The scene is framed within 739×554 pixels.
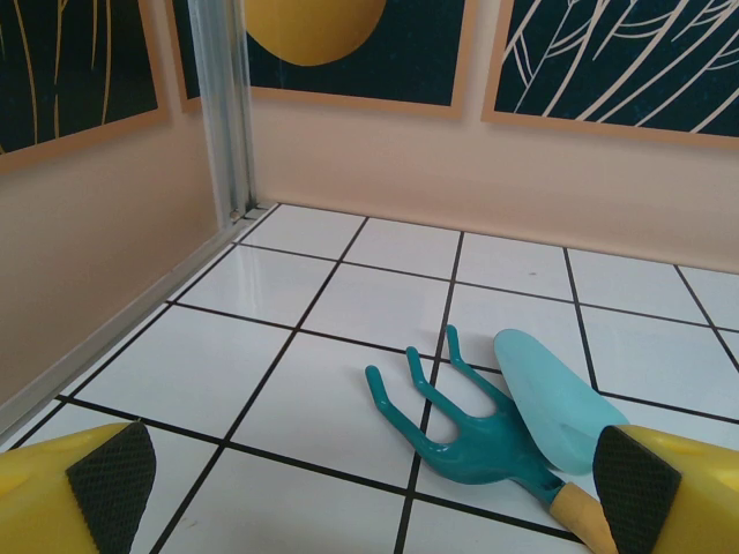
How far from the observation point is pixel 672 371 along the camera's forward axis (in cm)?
30.3

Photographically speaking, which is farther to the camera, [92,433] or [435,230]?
[435,230]

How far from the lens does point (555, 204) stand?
46.6 cm

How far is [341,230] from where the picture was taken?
0.455m

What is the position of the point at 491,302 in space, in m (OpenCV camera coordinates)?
(0.098, 0.018, 0.360)

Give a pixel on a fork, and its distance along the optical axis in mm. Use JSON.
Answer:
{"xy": [484, 448], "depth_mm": 233}

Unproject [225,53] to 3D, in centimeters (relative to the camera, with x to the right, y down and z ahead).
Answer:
(-14.2, -22.6, 45.3)

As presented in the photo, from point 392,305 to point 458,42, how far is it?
10.10 inches

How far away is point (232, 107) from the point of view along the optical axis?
48.1 centimetres

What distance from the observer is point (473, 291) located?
374mm

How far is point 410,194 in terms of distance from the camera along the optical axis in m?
0.502

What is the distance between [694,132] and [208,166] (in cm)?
47.2

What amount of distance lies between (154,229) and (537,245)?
0.363 meters

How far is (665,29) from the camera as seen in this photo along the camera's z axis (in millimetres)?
374

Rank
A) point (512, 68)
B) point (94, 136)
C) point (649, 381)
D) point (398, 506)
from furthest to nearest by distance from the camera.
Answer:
point (512, 68) → point (94, 136) → point (649, 381) → point (398, 506)

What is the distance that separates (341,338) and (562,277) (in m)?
0.211

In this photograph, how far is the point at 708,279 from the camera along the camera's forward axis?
0.405 m

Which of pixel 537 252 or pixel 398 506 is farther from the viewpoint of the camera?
pixel 537 252
